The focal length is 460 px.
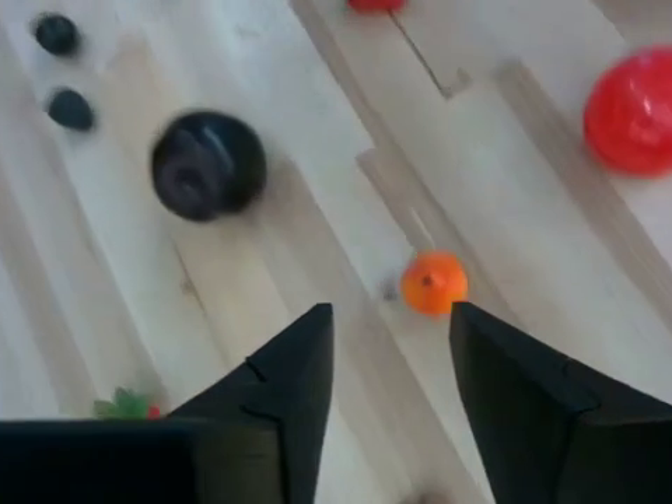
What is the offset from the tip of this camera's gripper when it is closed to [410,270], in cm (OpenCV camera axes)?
(2.1, -0.9, 11.4)

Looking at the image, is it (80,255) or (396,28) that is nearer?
(396,28)

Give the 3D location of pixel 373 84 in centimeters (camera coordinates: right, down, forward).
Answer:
(2.1, -9.2, 25.1)

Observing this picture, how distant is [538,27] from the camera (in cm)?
22.8

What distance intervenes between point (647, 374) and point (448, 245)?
0.109 meters

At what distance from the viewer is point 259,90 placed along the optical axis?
0.886ft

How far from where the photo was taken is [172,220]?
0.279 meters

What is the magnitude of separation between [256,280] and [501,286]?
132 mm

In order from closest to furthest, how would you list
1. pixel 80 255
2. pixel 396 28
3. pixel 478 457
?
pixel 478 457, pixel 396 28, pixel 80 255

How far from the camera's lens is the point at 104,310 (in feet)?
0.944

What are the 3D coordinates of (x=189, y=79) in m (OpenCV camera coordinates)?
(-0.090, -0.107, 0.284)

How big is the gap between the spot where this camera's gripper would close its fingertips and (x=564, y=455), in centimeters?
5.3

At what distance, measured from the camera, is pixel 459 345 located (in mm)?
97

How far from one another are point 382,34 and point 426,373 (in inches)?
7.29

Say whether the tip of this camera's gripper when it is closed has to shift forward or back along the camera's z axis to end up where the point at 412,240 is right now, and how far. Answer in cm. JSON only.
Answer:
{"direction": "forward", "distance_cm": 12.9}

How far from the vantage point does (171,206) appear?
0.235 metres

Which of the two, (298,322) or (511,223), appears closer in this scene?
(298,322)

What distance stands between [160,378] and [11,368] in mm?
111

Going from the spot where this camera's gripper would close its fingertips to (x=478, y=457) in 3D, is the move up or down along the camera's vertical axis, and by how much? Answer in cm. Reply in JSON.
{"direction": "down", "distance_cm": 8.3}

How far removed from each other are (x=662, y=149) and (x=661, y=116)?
13mm

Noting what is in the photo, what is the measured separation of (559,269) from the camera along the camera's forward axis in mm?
216

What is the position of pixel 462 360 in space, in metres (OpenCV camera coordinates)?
(0.027, 0.023, 0.095)

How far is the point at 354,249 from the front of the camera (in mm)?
246

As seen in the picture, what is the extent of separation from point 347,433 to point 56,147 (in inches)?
10.27

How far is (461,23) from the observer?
24.0cm

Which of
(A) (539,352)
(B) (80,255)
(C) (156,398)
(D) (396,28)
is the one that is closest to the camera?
(A) (539,352)

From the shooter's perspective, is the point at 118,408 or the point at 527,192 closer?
the point at 527,192
